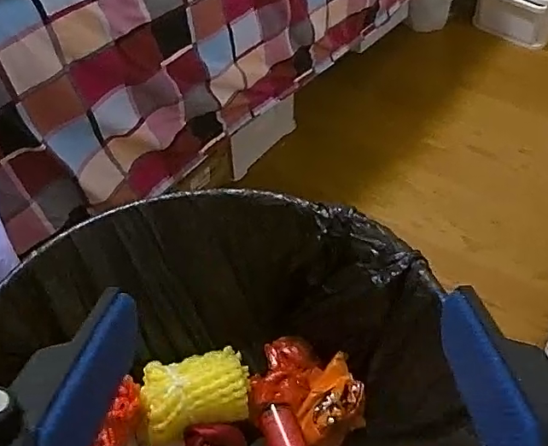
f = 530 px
Input: depth from camera for the point at (x=358, y=431)
Report lengths in metres. Roughly is fine. Format: JSON
Output: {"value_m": 0.32}
Input: Where along the depth axis is the point at (x=399, y=280), counting from the camera, in metres? Roughly is fine. Format: JSON
Output: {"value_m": 0.28}
Input: Distance of the point at (x=406, y=442) from the lens, in metres? Roughly is fine. Format: JSON
Output: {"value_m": 0.26}
Input: Ranking the point at (x=15, y=209) and the point at (x=153, y=259) by distance from the camera, which comes out farther? Format: JSON
Output: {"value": "point at (x=15, y=209)"}
Input: Depth reading at the point at (x=533, y=399), in metres? Roughly is fine. Format: JSON
Output: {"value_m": 0.08}
